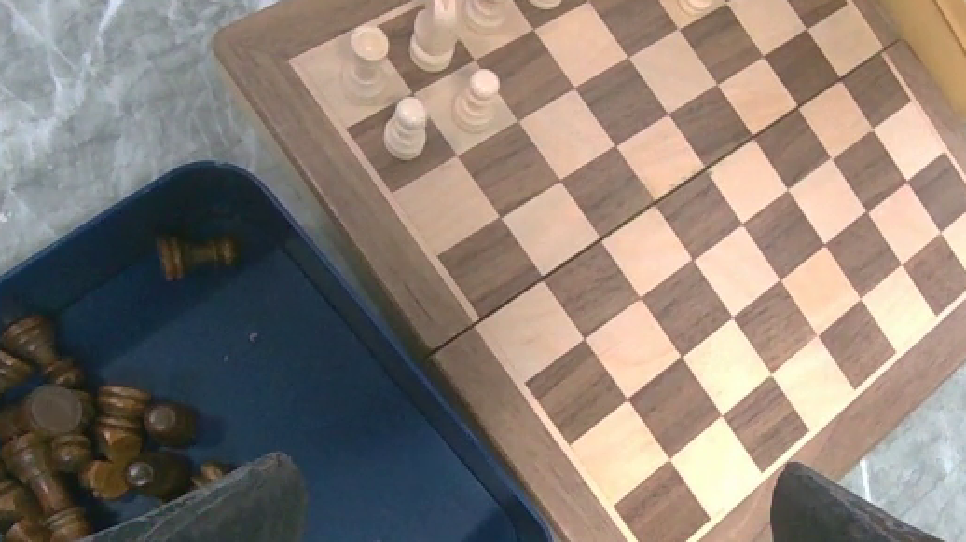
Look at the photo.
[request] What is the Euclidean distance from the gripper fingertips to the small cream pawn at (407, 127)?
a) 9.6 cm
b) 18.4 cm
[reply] b)
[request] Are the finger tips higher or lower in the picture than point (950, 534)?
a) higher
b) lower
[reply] a)
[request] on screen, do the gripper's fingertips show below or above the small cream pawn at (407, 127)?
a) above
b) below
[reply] b)
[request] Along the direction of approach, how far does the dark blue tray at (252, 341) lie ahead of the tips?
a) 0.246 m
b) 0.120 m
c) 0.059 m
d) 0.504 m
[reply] b)
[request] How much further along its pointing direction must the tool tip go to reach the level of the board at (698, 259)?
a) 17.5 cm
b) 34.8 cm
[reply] a)
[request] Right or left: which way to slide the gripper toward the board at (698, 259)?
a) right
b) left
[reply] a)
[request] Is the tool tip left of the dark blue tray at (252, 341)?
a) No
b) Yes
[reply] a)
